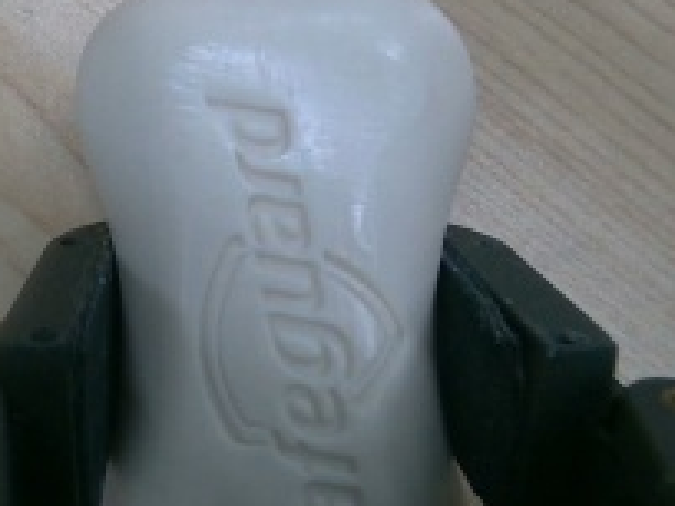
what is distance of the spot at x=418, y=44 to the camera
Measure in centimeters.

About 8.4 cm

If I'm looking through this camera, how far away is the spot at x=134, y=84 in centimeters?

About 7.9 cm

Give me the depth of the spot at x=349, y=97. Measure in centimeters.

About 8.1 cm

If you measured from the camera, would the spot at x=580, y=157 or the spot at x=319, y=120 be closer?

The spot at x=319, y=120

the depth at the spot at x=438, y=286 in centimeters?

About 9.1 cm

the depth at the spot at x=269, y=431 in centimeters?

About 8.0 cm

